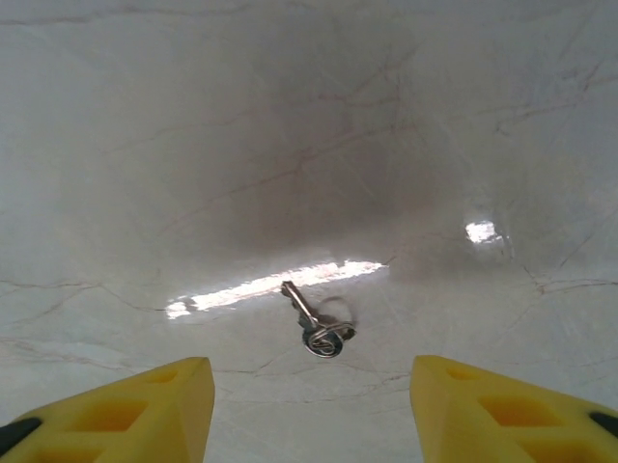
- Is the separation between the small metal key near 324,338 and the tool tip below 0.02 m?
- No.
